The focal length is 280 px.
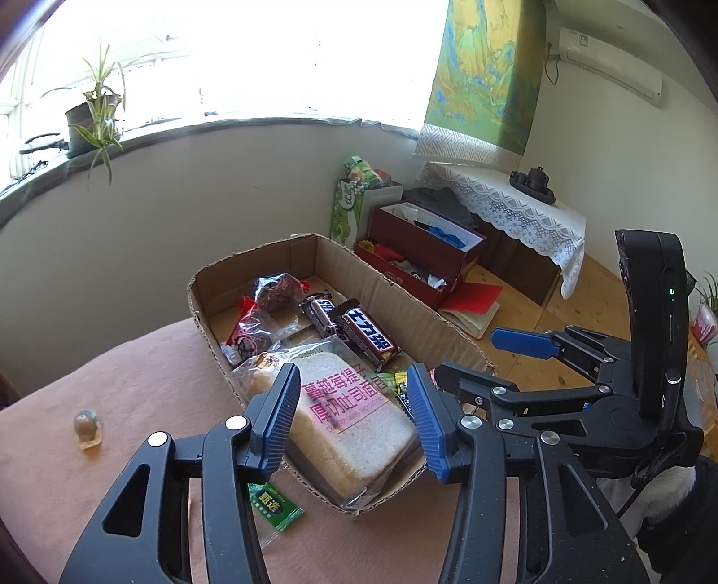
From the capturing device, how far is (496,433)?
67 millimetres

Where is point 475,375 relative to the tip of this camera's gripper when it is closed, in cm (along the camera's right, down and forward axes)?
(6.7, 0.8, 0.7)

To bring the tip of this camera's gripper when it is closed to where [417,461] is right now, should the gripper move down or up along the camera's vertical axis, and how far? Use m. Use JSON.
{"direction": "down", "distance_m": 0.075}

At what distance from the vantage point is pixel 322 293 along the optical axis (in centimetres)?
31.2

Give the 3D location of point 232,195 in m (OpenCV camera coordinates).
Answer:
(-0.299, -0.251, 0.599)

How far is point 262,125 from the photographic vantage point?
1.777ft

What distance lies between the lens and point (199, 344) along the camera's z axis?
256 mm

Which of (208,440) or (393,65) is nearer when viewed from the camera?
(208,440)

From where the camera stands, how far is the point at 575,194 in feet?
4.756

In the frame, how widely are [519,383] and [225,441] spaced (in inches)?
28.14

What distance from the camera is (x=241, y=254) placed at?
0.279 metres

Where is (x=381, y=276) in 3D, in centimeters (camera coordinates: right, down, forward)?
(2.8, -2.2, 27.9)

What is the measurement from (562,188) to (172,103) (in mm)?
2482

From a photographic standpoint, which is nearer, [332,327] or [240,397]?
[240,397]

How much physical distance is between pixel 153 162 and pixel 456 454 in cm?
65.6

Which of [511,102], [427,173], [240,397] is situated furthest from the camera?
[511,102]

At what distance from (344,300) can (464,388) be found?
0.211 metres

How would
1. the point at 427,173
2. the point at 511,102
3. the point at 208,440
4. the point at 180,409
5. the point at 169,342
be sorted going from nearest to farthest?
the point at 208,440
the point at 180,409
the point at 169,342
the point at 427,173
the point at 511,102

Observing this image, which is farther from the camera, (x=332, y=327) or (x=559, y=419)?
(x=332, y=327)

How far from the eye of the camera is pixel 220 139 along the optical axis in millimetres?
493

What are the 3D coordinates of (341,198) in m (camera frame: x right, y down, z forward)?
(-0.039, -0.307, 0.812)

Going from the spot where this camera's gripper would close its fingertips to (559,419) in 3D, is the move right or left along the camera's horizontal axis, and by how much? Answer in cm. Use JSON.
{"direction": "right", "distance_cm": 8.4}

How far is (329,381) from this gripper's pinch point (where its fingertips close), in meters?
0.059

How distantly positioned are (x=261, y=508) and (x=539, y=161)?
7.762 ft

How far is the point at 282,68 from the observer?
3.373 ft

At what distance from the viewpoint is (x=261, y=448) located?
67mm

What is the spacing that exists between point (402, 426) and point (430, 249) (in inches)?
23.93
